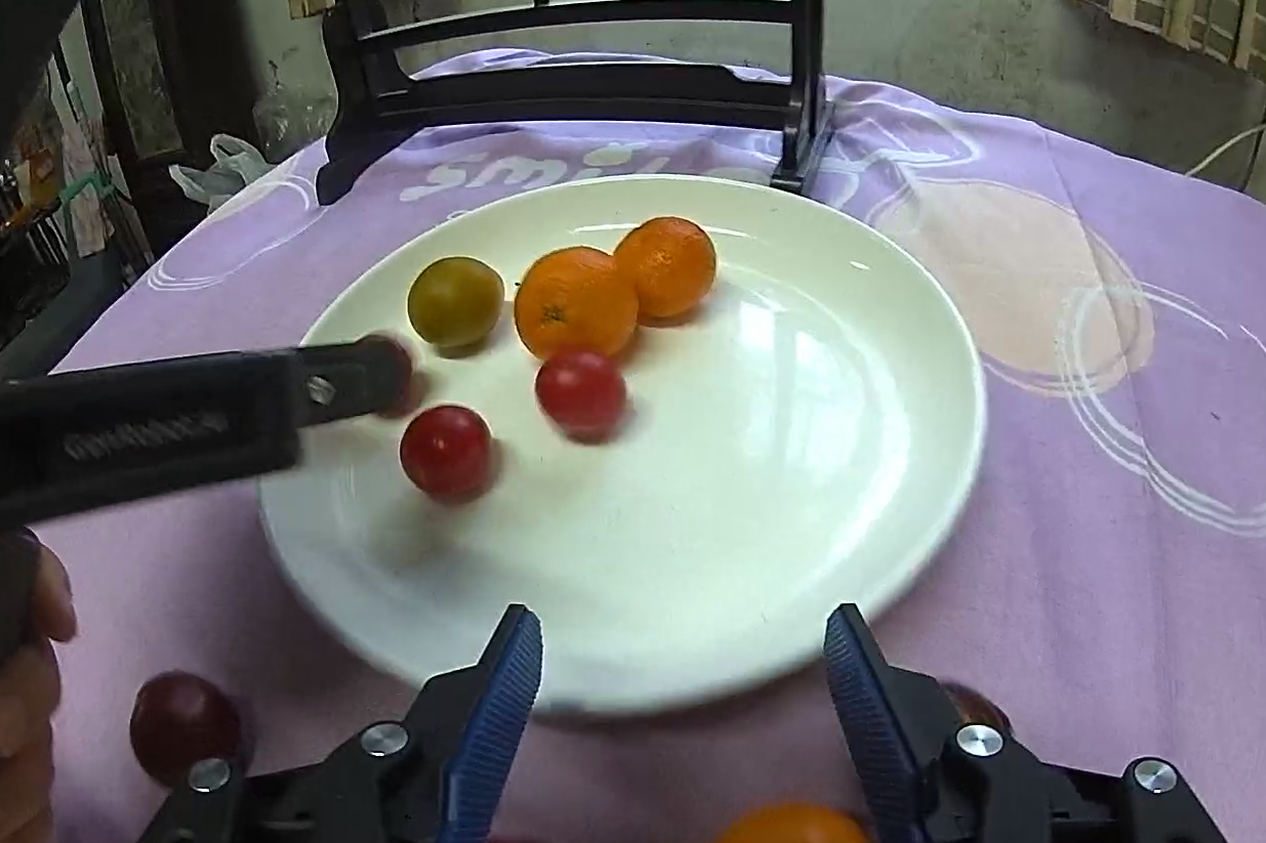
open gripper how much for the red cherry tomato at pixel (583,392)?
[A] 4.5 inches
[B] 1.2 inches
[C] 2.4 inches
B

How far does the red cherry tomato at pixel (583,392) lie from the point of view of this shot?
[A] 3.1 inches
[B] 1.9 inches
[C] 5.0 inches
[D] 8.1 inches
D

